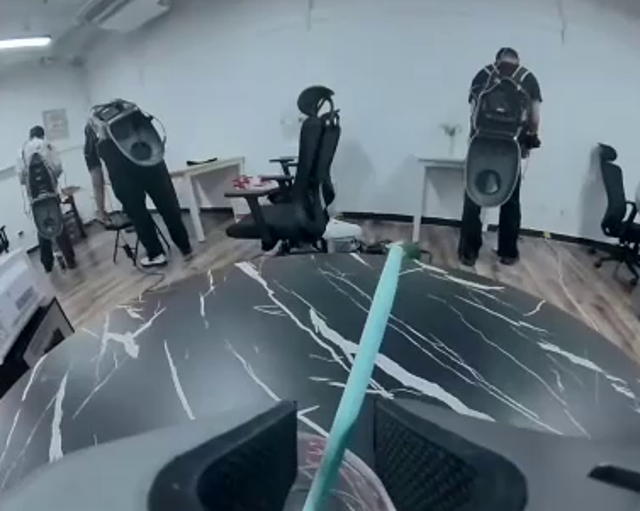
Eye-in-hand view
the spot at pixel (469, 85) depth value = 6.5 feet
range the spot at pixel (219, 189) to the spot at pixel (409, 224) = 8.3 feet
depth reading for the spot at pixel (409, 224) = 8.8 feet
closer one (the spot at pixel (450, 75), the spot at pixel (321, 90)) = the spot at pixel (321, 90)
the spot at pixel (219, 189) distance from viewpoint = 11.2 feet
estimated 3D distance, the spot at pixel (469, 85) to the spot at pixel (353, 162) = 4.6 feet
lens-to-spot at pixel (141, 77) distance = 9.9 feet
